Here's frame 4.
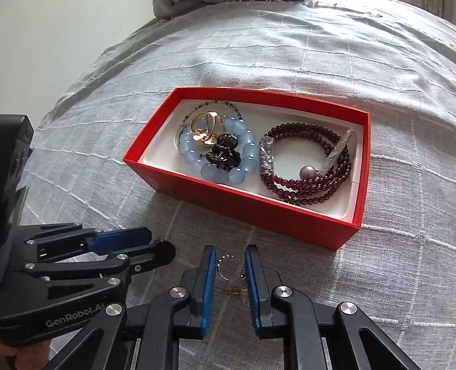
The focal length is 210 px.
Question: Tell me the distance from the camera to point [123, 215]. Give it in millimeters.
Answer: Measured from the camera, point [123, 215] is 206 millimeters away.

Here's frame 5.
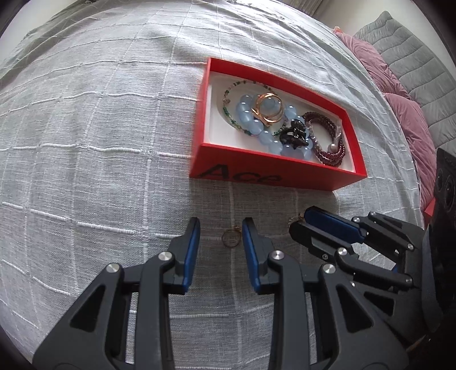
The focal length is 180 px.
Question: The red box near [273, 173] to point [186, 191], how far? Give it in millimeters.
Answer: Measured in 3D, the distance from the red box near [273, 173] to point [186, 191] is 72 millimeters.

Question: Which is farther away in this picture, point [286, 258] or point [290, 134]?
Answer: Of the two, point [286, 258] and point [290, 134], the farther is point [290, 134].

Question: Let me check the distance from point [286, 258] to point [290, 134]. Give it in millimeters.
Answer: The Euclidean distance from point [286, 258] to point [290, 134] measures 98 millimeters.

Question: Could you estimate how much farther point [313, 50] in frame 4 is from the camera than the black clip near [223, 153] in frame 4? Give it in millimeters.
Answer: The depth offset of point [313, 50] in frame 4 relative to the black clip near [223, 153] in frame 4 is 125 millimeters.

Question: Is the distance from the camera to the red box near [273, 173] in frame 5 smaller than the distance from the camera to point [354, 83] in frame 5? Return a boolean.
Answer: True

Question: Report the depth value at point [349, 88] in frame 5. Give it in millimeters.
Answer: The distance from the camera to point [349, 88] in frame 5 is 331 millimeters.

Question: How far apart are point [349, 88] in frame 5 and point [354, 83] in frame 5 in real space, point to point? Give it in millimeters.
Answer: The segment joining point [349, 88] in frame 5 and point [354, 83] in frame 5 has a length of 135 millimeters.

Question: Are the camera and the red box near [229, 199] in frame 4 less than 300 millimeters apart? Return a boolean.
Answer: True

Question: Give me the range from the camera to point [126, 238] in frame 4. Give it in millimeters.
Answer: Point [126, 238] in frame 4 has a depth from the camera of 159 millimeters.

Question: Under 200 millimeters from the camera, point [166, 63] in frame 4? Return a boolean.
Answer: False

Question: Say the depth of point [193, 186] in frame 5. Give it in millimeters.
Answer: From the lens, point [193, 186] in frame 5 is about 145 millimeters away.

